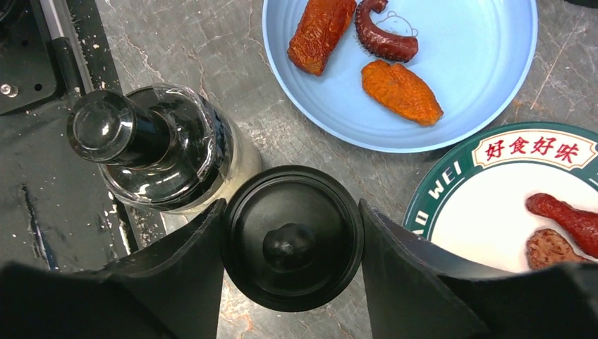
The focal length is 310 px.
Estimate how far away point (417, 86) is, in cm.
22.1
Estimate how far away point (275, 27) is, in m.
0.23
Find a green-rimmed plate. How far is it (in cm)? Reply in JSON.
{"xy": [524, 159], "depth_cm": 22.5}
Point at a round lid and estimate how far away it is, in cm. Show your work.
Position in the image: (293, 236)
Opposite edges: (288, 311), (298, 166)
Span in the image = sqrt((298 - 288)^2 + (311 - 166)^2) = 145 px
Physical span ≈ 5.9 cm
Depth = focal length * physical span / span in the image = 310 * 5.9 / 145 = 12.6 cm
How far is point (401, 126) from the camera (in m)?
0.23
